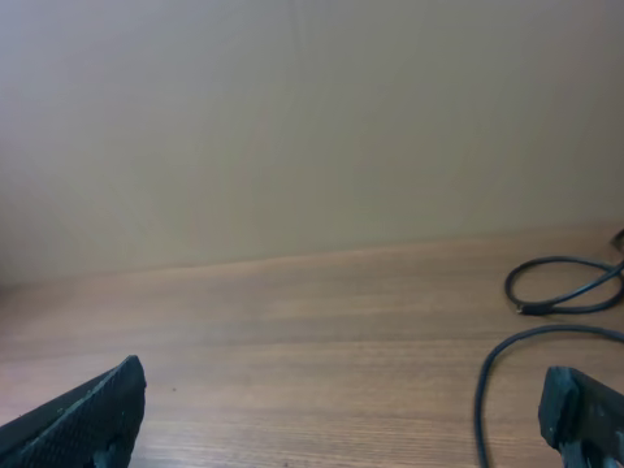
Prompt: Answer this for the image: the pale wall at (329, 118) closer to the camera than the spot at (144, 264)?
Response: Yes.

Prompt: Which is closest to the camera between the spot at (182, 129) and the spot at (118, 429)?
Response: The spot at (118, 429).

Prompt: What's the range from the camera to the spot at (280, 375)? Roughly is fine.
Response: 43 cm.

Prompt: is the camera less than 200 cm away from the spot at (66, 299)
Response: Yes.

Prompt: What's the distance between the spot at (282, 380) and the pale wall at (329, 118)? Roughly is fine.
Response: 36 cm.

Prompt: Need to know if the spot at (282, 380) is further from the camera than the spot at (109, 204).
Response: No.

